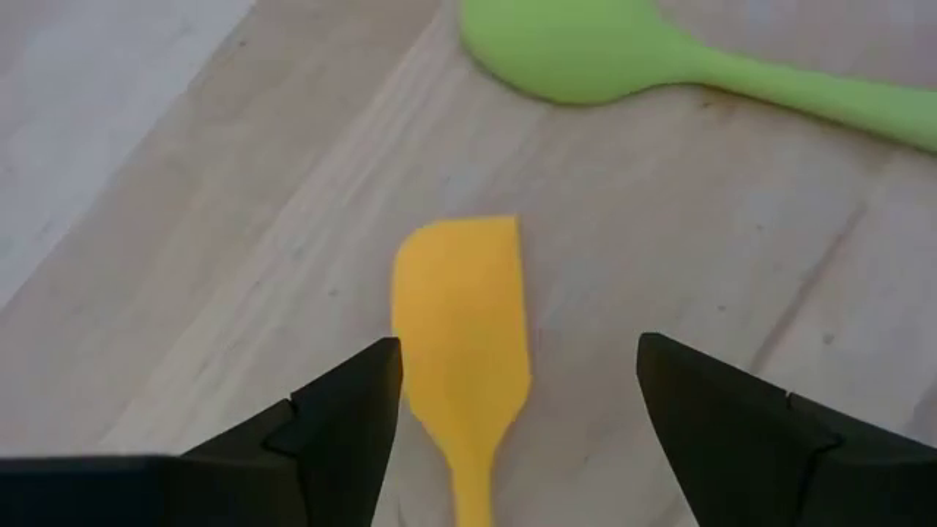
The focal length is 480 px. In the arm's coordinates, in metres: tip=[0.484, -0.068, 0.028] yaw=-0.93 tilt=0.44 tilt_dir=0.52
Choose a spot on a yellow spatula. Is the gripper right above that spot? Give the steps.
Yellow spatula: pixel (461, 330)
Spot straight below the gripper: (502, 343)
Error right in the image ≈ -0.012 m
Error up in the image ≈ 0.004 m
Image right, in the arm's axes = (cos(yaw), sin(yaw)) = (cos(-0.93), sin(-0.93)) = (0.598, -0.802)
Image up, in the arm's axes = (-sin(yaw), cos(yaw)) = (0.802, 0.598)
Move = error right × image right + error up × image up = -0.012 × (0.598, -0.802) + 0.004 × (0.802, 0.598) = (-0.004, 0.012) m
Goal = tip + move = (0.484, -0.068) + (-0.004, 0.012) = (0.480, -0.056) m
Distance to move = √((-0.004)² + 0.012²) = 0.013 m
Lined up (within 0.02 m)? 0.013 < 0.02, so yes
